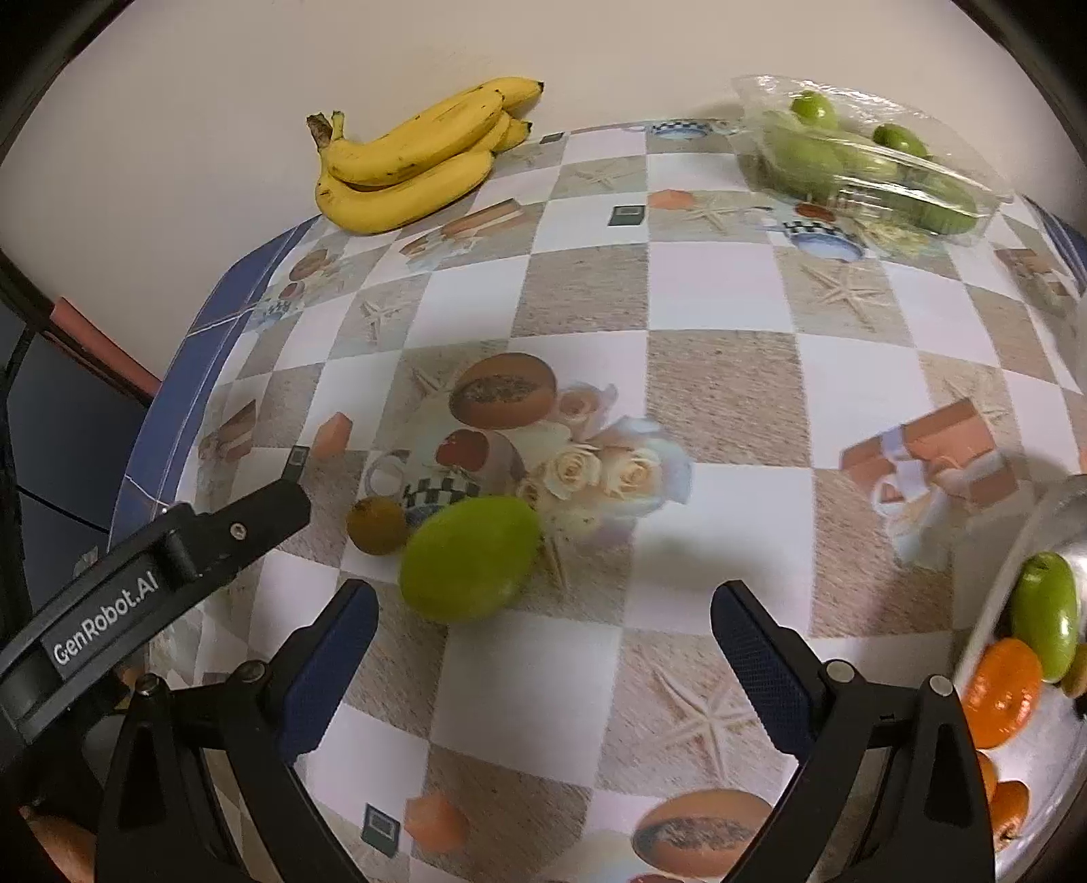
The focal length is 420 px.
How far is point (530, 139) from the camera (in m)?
0.298
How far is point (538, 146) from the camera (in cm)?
28.6
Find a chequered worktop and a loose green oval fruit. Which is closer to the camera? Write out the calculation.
Chequered worktop: at (721, 408), depth ~ 15.1 cm
Loose green oval fruit: at (469, 557), depth ~ 12.8 cm
Comparison: 12.8 < 15.1
Answer: loose green oval fruit
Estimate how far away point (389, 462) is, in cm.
19.3
